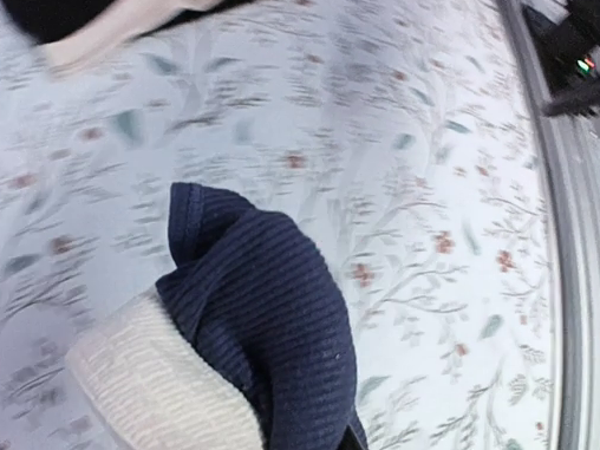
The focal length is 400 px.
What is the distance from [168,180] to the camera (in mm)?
240

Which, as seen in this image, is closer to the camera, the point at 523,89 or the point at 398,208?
the point at 398,208

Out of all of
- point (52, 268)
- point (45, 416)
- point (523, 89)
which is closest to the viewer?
point (45, 416)

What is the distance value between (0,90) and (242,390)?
28.6 cm

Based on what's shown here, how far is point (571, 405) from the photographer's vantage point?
10.73 inches

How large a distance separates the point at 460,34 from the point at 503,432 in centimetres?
39.3

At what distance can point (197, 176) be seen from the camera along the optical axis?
0.811ft

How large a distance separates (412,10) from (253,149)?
10.53 inches

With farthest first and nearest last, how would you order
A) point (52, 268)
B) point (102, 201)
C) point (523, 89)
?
point (523, 89)
point (102, 201)
point (52, 268)

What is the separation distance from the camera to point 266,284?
0.091 m

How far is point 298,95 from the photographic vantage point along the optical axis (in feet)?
0.960

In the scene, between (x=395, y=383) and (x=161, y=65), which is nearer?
(x=395, y=383)

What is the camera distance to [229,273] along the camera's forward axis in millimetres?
93

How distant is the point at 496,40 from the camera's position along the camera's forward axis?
16.35 inches

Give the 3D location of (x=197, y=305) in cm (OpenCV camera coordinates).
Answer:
(-2.4, 1.9, 9.2)

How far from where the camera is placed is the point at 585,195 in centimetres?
36.0

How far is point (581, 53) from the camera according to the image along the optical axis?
1.310 ft

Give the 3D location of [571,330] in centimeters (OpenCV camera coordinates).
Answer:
(24.1, 9.1, 29.4)

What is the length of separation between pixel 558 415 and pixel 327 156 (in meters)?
0.281

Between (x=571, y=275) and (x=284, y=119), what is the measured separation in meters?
0.290

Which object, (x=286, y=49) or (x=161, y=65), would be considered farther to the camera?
(x=286, y=49)

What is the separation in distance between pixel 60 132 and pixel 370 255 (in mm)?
222

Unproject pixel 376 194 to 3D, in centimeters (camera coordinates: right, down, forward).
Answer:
(5.4, -2.2, 27.9)
